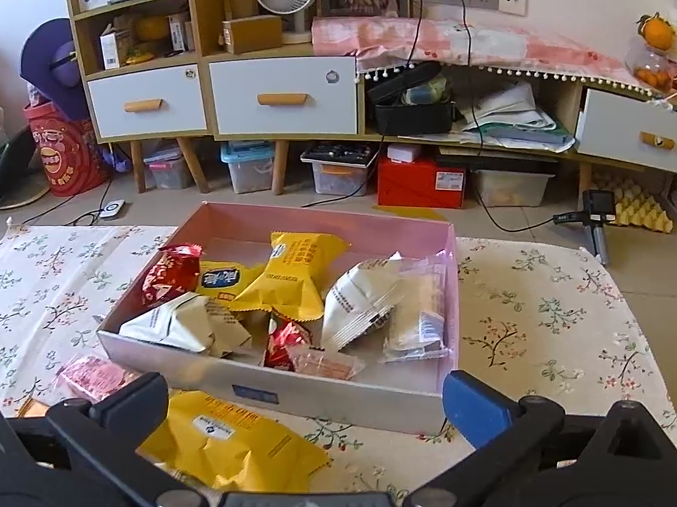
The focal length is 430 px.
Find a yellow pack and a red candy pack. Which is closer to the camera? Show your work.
Yellow pack: at (229, 447), depth: about 21.1 cm
Red candy pack: at (171, 277), depth: about 33.4 cm
Compare the depths: 21.1 < 33.4
Answer: yellow pack
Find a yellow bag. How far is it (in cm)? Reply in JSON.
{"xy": [223, 282], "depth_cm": 35.6}
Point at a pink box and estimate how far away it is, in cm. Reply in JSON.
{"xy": [390, 394], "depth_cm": 24.2}
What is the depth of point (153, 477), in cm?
6.2
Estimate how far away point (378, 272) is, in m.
0.31
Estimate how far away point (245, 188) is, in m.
1.22
